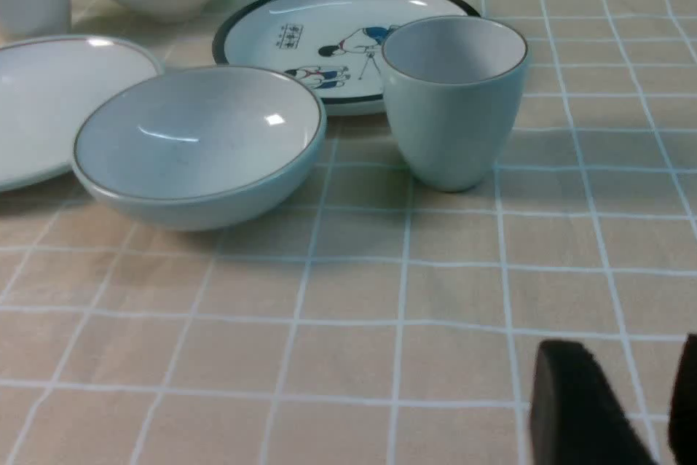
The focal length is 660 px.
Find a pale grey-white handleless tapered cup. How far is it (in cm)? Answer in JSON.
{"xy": [452, 100], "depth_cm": 31.1}
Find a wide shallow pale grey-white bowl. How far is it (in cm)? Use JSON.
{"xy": [199, 144], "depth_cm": 39.6}
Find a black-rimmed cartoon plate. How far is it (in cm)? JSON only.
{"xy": [317, 35], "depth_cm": 50.5}
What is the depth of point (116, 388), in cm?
27.9
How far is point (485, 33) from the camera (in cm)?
35.5
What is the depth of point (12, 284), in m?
0.33
